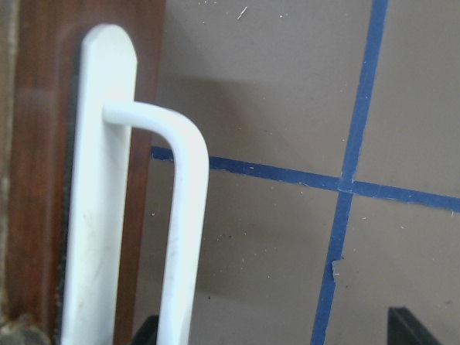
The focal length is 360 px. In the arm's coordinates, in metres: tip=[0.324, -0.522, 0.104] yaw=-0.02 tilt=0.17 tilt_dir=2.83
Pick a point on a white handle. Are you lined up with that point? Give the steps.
White handle: pixel (107, 110)
Going straight down, the gripper lands at: (289, 257)
Offset right in the image ≈ -0.048 m
Offset up in the image ≈ 0.086 m
Image right, in the arm's axes = (cos(yaw), sin(yaw)) = (cos(-0.02), sin(-0.02)) = (1.000, -0.020)
Image up, in the arm's axes = (-sin(yaw), cos(yaw)) = (0.020, 1.000)
Move = offset right × image right + offset up × image up = -0.048 × (1.000, -0.020) + 0.086 × (0.020, 1.000) = (-0.046, 0.087) m
Target = tip + move = (0.324, -0.522) + (-0.046, 0.087) = (0.278, -0.435) m
Length of the move = √((-0.046)² + 0.087²) = 0.098 m
Lined up (within 0.02 m)? 0.098 ≥ 0.02, so no
